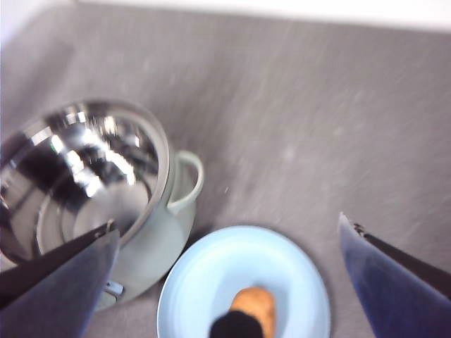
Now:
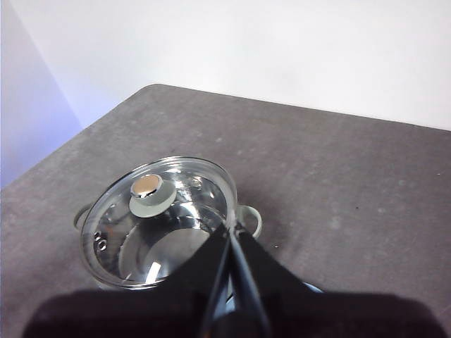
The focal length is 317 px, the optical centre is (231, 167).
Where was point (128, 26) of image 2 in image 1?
out of view
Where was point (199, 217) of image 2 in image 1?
[130, 169]
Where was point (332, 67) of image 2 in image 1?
out of view
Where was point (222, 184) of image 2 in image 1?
[146, 130]
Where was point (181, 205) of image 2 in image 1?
[103, 160]
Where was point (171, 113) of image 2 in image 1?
[82, 36]
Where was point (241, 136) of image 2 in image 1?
[172, 58]
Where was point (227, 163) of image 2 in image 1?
[160, 95]
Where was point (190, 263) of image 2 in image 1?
on the gripper
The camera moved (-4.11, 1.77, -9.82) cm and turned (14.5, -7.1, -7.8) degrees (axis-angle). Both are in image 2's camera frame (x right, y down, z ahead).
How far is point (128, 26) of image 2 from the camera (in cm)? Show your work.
In image 1: out of view, so can't triangulate
Estimated depth ≈ 100.2 cm
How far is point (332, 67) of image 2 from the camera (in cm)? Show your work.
In image 1: out of view, so can't triangulate
Estimated depth ≈ 74.4 cm
